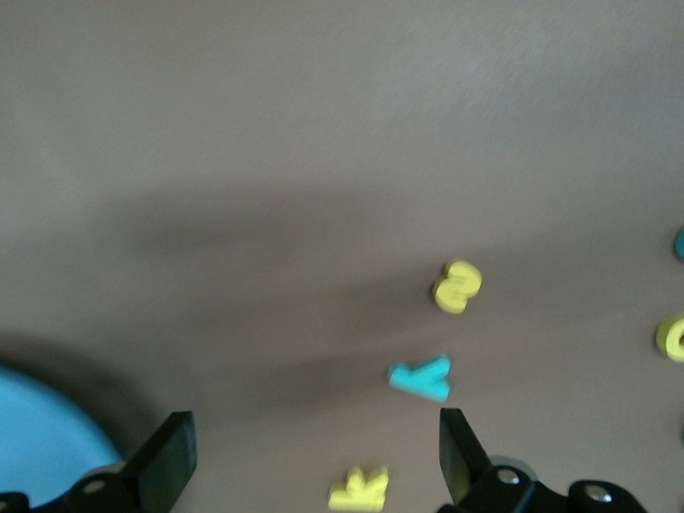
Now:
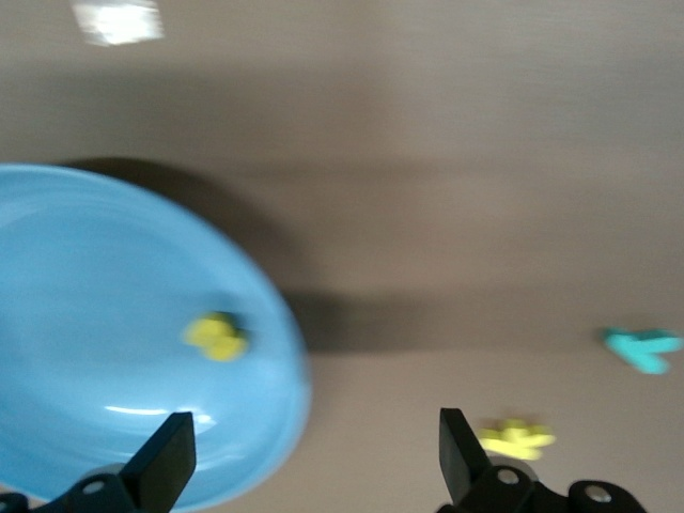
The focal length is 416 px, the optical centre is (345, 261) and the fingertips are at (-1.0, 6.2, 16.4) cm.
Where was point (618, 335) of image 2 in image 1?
[397, 372]
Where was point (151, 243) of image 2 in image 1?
out of view
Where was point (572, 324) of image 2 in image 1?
[354, 373]
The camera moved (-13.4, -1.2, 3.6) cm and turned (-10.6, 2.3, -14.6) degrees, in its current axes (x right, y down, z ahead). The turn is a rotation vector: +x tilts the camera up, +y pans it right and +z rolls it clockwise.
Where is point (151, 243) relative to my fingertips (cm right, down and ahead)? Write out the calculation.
Match in image 1: out of view, so can't triangulate
Depth by eye ≈ 18.3 cm
Right of the camera = (x − centre x) × depth / focal length = (151 − 345) × 18.3 / 416 = -8.5 cm
Down from the camera = (y − centre y) × depth / focal length = (243 − 261) × 18.3 / 416 = -0.8 cm
From the fingertips = (right, down, depth) − fingertips = (-8.5, -0.8, 18.3) − (-1.0, 6.2, 16.4) = (-7.5, -7.0, 1.9) cm
Would the fingertips close on that exact spot? no
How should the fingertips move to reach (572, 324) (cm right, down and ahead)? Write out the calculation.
Match in image 1: (354, 373)
Lens distortion: small
With the camera's turn undone = (354, 373) rotated by (10.6, -2.3, 14.6) degrees = (319, 291)
Disparity in x = 319 − 572 = -253 px
Pixels from centre = 319 − 345 = -26 px
Depth = (focal length × move right − pixels from centre × move ahead) / disparity = (416 × (-13.4) − (-26) × 3.6) / (-253) = (-5574.4 − (-93.6)) / (-253) = -5480.8 / (-253) = 21.7 cm
Right of the camera ≈ 12.0 cm
Down from the camera ≈ 3.3 cm
From the fingertips = (right, down, depth) − fingertips = (12.0, 3.3, 21.7) − (-1.0, 6.2, 16.4) = (13.0, -2.9, 5.3) cm
Would the fingertips close on that exact spot? no
